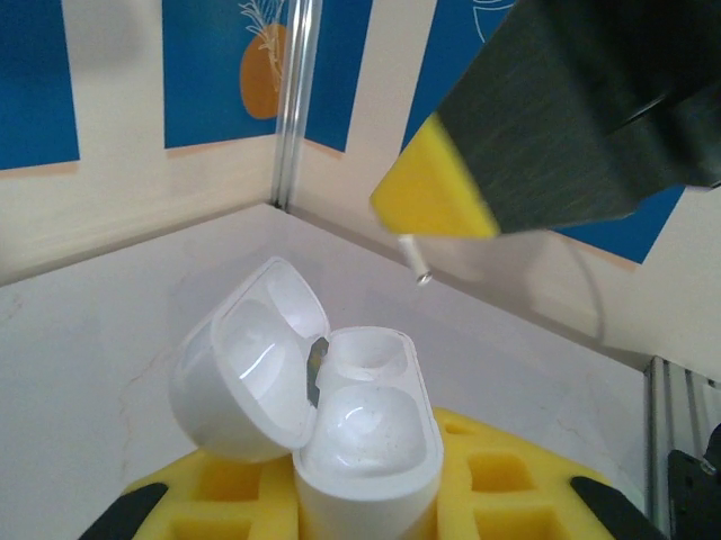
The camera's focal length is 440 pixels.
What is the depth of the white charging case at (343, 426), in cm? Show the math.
Real span ≈ 3.8 cm
Edges: (212, 313), (431, 502)
Apparent span = √((431 - 212)² + (502 - 313)²) = 289 px
Distance = focal length · real span / apparent span = 440 · 3.8 / 289 = 5.8 cm
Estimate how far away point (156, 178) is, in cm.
66.3
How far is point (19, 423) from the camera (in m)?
0.371
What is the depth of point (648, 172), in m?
0.105
